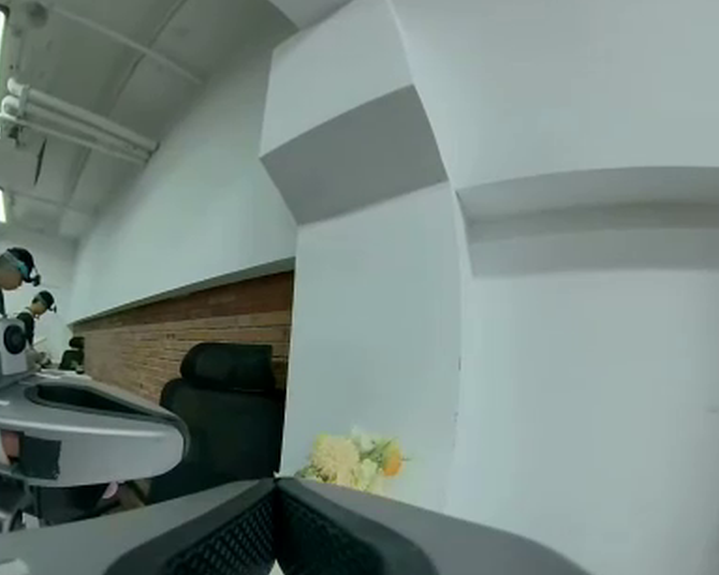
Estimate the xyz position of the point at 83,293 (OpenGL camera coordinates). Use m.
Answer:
(-3.284, 0.082, -2.407)

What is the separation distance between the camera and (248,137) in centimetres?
110.5

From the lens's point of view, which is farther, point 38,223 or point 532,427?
point 38,223

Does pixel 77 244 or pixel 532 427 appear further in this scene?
pixel 77 244

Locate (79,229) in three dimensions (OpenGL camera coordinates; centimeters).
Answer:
(-419.9, 115.2, -306.6)

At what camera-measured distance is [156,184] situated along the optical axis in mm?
1610

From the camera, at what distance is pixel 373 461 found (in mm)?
377

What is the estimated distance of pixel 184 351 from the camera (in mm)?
1218

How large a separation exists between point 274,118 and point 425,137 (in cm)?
38.4

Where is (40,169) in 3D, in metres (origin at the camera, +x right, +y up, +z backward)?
(-3.345, 1.583, -1.842)

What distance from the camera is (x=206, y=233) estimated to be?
3.554ft

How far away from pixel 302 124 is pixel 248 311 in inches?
27.72

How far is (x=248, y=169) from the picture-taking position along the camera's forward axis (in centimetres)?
103.7

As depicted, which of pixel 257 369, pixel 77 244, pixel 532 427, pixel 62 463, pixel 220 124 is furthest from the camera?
pixel 77 244

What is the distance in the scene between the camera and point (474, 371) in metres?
0.60

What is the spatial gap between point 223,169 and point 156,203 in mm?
788

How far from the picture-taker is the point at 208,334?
3.752 ft

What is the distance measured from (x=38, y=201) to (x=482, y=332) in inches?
192.75

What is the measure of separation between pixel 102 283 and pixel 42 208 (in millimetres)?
2322

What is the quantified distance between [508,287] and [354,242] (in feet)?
1.16

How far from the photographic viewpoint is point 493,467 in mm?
552

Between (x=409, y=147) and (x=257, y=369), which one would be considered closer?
(x=409, y=147)

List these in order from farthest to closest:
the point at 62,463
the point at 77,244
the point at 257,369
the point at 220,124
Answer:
the point at 77,244, the point at 220,124, the point at 257,369, the point at 62,463
